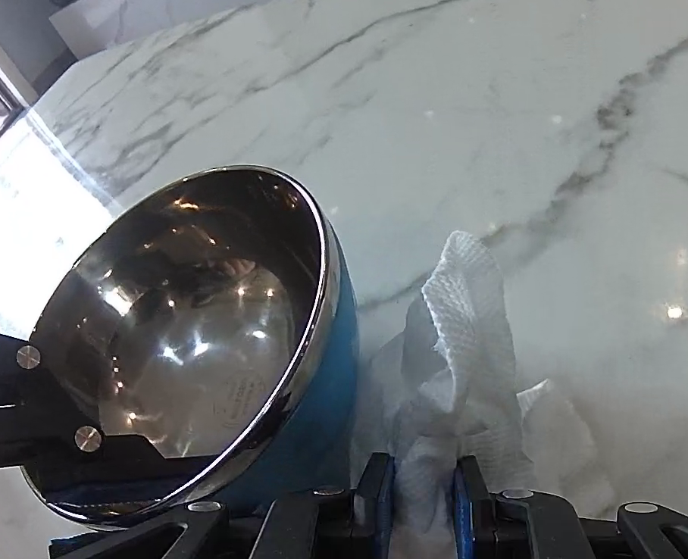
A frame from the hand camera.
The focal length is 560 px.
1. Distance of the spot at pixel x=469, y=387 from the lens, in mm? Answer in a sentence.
The camera sees the spot at pixel x=469, y=387 at a depth of 119 millimetres.
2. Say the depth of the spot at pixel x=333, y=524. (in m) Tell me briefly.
The depth of the spot at pixel x=333, y=524 is 0.090 metres.
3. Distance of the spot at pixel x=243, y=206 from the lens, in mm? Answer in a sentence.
The spot at pixel x=243, y=206 lies at roughly 184 millimetres from the camera.
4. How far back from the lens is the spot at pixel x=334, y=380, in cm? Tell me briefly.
The depth of the spot at pixel x=334, y=380 is 13.3 centimetres.
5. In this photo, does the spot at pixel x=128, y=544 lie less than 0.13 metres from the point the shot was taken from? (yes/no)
yes
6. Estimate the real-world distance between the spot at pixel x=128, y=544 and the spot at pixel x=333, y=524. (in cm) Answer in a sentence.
Taking depth into account, the spot at pixel x=128, y=544 and the spot at pixel x=333, y=524 are 3.5 centimetres apart.
